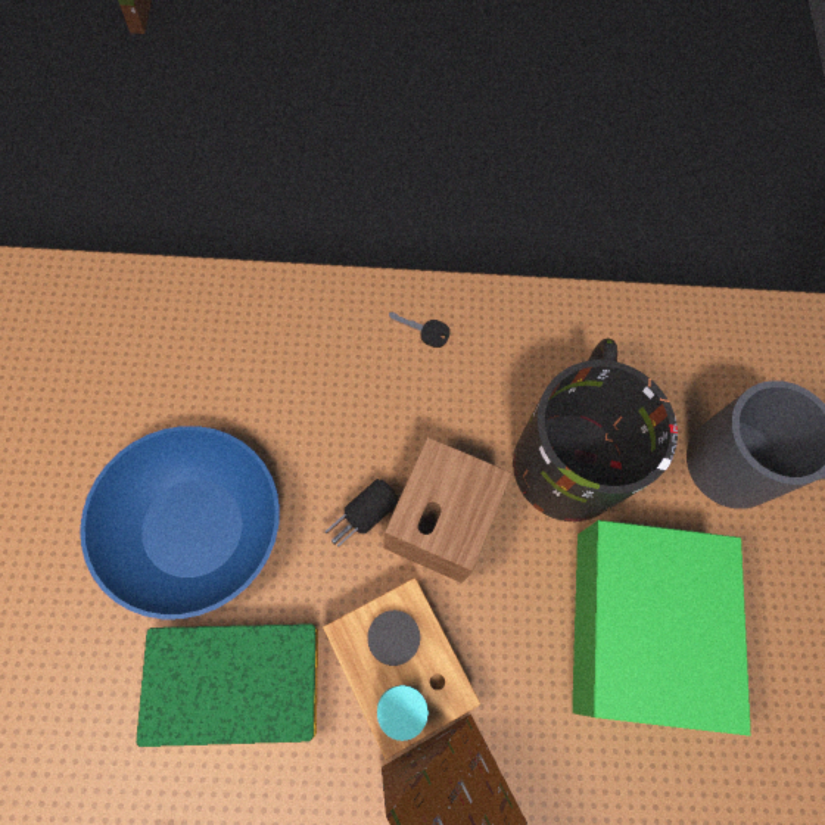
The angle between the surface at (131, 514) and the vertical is 50 deg.
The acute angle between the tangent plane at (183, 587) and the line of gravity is 50 deg.
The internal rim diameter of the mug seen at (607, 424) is 3.1 inches.
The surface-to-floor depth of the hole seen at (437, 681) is 0.5 inches.
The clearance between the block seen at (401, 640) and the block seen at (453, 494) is 0.6 inches.
